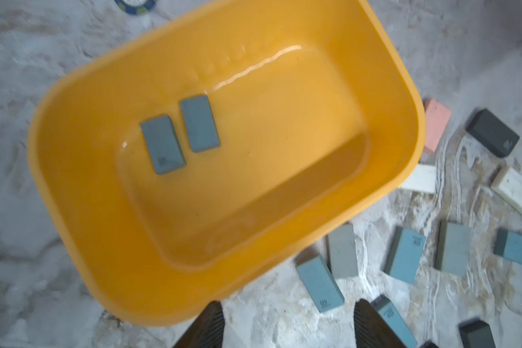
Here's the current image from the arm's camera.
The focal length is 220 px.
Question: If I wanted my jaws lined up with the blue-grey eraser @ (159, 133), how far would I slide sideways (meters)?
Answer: 0.111 left

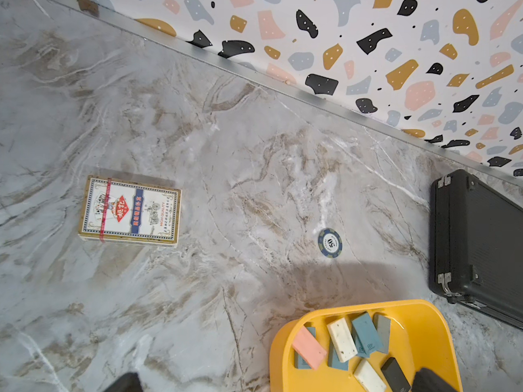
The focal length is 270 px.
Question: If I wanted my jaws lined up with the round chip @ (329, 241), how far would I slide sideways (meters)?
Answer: 0.073 right

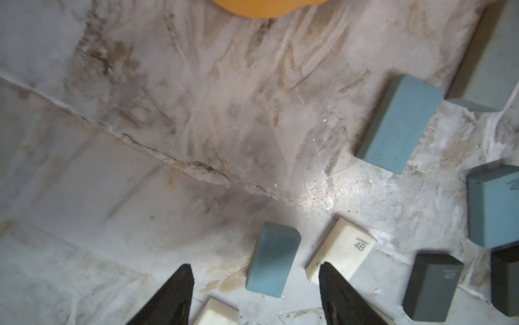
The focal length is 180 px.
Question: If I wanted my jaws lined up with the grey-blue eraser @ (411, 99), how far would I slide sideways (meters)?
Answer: 0.079 right

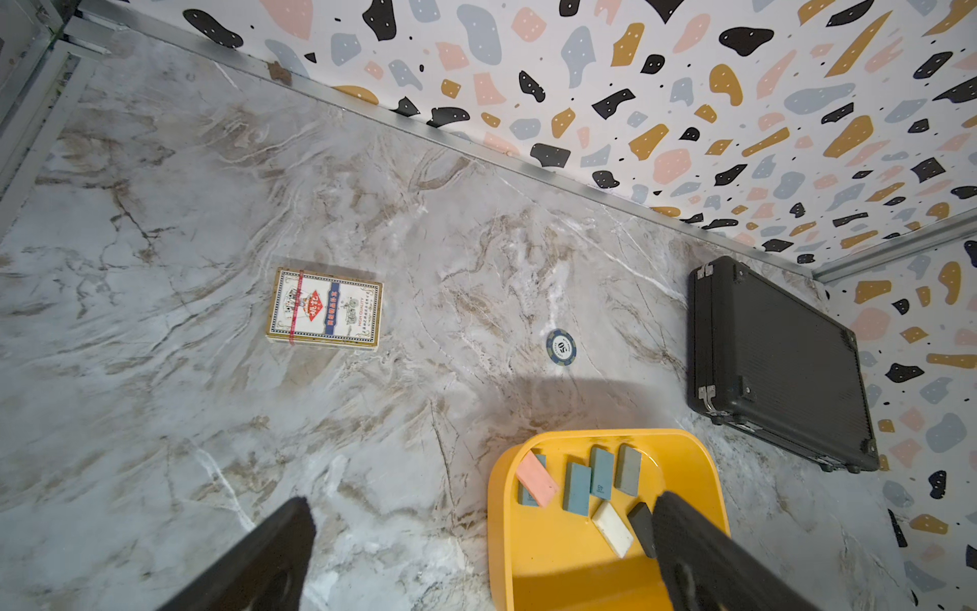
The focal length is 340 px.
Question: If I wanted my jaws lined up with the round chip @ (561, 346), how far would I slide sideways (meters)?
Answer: 0.091 right

